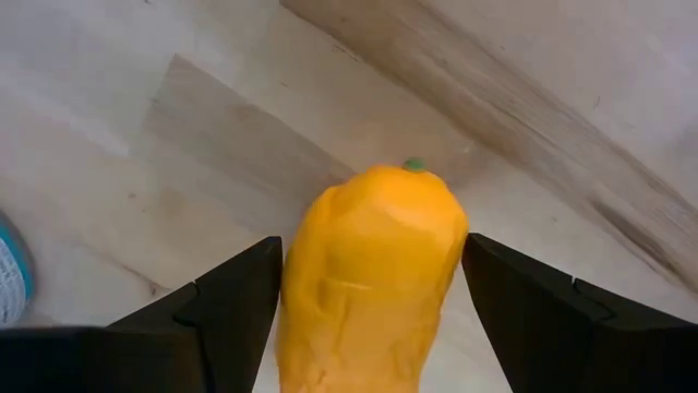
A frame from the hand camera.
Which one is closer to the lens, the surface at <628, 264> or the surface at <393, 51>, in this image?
the surface at <393, 51>
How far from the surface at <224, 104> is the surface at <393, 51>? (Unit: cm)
About 5.7 cm.
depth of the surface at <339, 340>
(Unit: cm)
About 9.2 cm.
